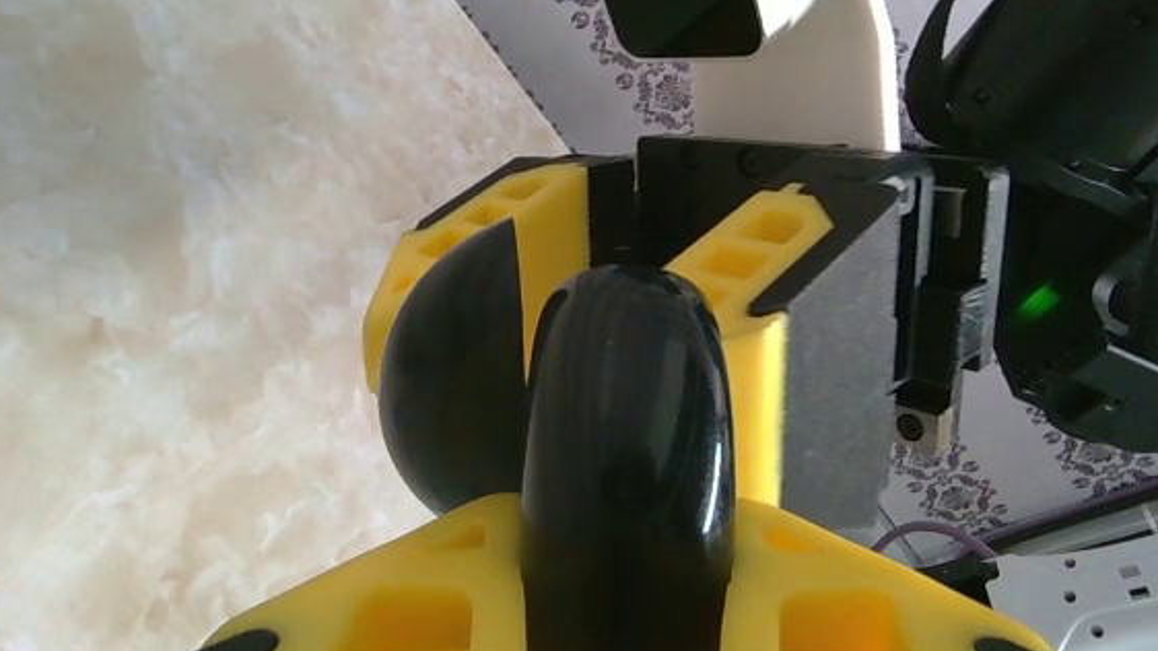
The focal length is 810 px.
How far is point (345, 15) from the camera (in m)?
0.462
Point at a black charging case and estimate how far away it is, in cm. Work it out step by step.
Position in the image: (627, 514)
Edges: (522, 497), (734, 497)
Size in the image = 734 - 522 = 212 px
True size ≈ 1.9 cm
Depth = focal length * true size / size in the image = 810 * 1.9 / 212 = 7.3 cm
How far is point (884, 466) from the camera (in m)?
0.141
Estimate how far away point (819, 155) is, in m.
0.156
